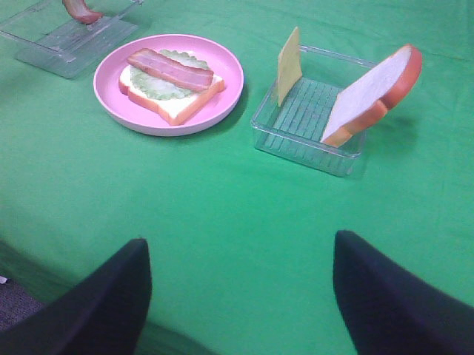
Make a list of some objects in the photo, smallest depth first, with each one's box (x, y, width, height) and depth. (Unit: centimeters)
- white bread slice: [321, 44, 101, 102], 43.1 cm
- white bread slice: [118, 65, 106, 61], 48.1 cm
- clear plastic basket: [251, 45, 124, 131], 49.9 cm
- green lettuce leaf: [130, 50, 79, 50], 50.3 cm
- bacon slice: [127, 48, 86, 44], 52.0 cm
- yellow cheese slice: [277, 27, 25, 79], 53.5 cm
- pink plate: [93, 34, 151, 102], 56.1 cm
- clear plastic basket: [0, 0, 143, 78], 61.0 cm

